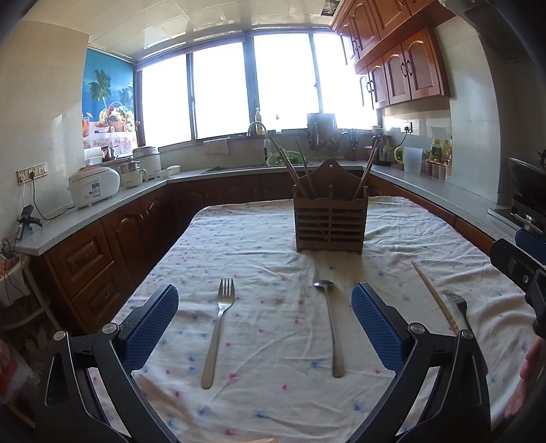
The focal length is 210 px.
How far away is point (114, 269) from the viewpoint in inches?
33.16

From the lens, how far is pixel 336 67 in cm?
171.3

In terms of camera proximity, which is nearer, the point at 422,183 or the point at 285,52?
the point at 422,183

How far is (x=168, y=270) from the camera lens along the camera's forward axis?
0.388 meters

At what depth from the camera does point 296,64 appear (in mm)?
1732

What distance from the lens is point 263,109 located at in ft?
6.235

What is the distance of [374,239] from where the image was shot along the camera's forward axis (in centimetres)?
46.3

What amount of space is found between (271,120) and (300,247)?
1.809 m

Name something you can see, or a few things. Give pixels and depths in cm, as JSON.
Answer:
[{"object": "rice cooker", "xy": [93, 190], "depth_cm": 88.4}, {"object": "fork", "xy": [218, 331], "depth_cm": 24.5}, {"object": "single chopstick", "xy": [435, 296], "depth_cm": 25.4}, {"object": "spoon", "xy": [330, 324], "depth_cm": 25.0}, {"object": "wooden slatted utensil holder", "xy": [328, 223], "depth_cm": 40.8}]

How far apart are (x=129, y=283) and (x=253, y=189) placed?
1.011m

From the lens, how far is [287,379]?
179mm

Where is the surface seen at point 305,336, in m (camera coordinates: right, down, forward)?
(0.043, 0.144, 0.237)

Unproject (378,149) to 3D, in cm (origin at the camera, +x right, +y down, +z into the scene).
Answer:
(78.7, -53.3, 135.8)

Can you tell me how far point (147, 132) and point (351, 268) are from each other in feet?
8.312

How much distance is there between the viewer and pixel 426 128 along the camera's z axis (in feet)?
3.786

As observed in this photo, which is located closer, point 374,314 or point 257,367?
point 374,314

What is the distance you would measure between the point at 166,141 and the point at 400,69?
2317mm

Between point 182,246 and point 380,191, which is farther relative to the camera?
point 380,191
